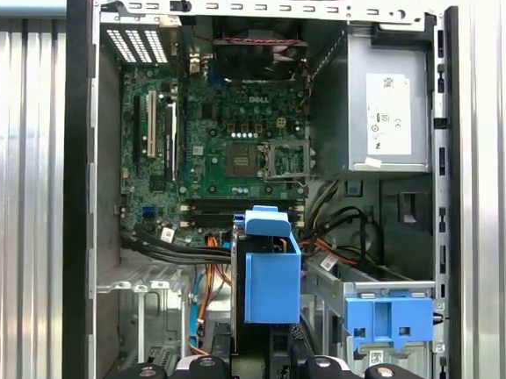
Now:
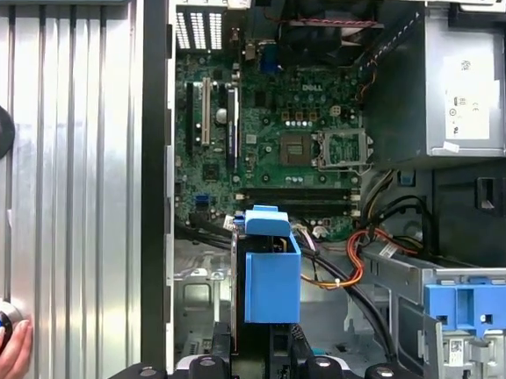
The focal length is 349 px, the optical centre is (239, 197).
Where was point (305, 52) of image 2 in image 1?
[242, 67]
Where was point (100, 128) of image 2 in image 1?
[51, 140]
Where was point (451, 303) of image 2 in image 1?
[369, 315]
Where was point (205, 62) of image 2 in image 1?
[152, 75]
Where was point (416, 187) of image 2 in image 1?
[363, 197]
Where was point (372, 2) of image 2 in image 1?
[295, 21]
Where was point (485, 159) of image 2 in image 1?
[411, 173]
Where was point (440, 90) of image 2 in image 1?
[363, 107]
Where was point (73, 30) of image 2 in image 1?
[25, 43]
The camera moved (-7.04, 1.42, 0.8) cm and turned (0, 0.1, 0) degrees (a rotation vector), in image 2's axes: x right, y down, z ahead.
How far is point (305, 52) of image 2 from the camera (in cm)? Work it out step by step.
Match in image 1: (242, 67)
Lens distortion: small
With the camera's turn undone = (242, 67) rotated by (0, -0.1, 0) degrees = (241, 67)
Shift in x = 241 - 305 = -64 px
Pixels from centre = 241 - 239 = 2 px
Depth = (focal length · move right - pixels from centre · move ahead) / shift = (349 · (-7.04) - 2 · 0.8) / (-64) = (-2456.96 - 1.6) / (-64) = -2458.56 / (-64) = 38.4 cm
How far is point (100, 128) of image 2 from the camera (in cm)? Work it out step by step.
Match in image 1: (51, 140)
Lens distortion: small
With the camera's turn undone = (51, 140) rotated by (0, -0.1, 0) degrees = (50, 140)
Shift in x = 50 - 100 = -50 px
Pixels from centre = 50 - 239 = -189 px
Depth = (focal length · move right - pixels from centre · move ahead) / shift = (349 · (-7.04) - (-189) · 0.8) / (-50) = (-2456.96 - (-151.2)) / (-50) = -2305.76 / (-50) = 46.1 cm
